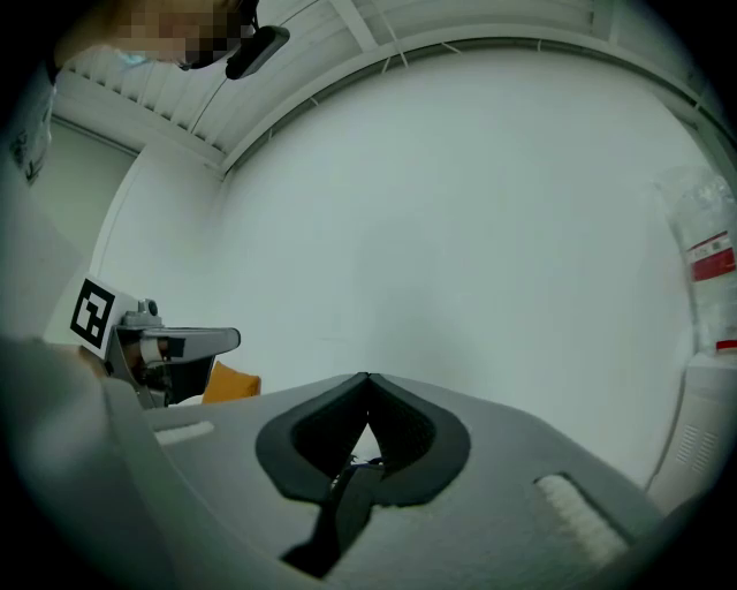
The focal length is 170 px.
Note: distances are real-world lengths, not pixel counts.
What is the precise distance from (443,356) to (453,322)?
7.9 centimetres

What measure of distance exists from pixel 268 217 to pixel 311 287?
0.54 m

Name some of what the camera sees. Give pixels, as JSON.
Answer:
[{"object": "dark strap", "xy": [347, 508]}]

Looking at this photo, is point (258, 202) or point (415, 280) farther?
point (258, 202)

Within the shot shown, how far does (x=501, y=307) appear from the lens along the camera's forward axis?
314 millimetres

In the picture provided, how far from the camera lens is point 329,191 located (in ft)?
2.00

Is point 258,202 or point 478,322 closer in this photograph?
point 478,322

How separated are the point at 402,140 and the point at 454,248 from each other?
1.524ft

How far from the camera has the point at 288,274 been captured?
63.1cm

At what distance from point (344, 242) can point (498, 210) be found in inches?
17.00

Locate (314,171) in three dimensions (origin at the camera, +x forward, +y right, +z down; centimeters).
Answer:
(68.9, -25.0, -55.9)

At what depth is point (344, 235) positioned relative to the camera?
53.6 cm

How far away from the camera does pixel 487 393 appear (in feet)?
0.97

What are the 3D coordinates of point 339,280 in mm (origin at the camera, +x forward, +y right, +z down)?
(517, -91, -36)

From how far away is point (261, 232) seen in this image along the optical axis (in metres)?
0.79

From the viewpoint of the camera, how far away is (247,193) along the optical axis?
1.02 m

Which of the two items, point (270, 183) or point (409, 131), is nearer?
point (409, 131)

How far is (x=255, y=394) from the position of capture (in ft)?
1.99
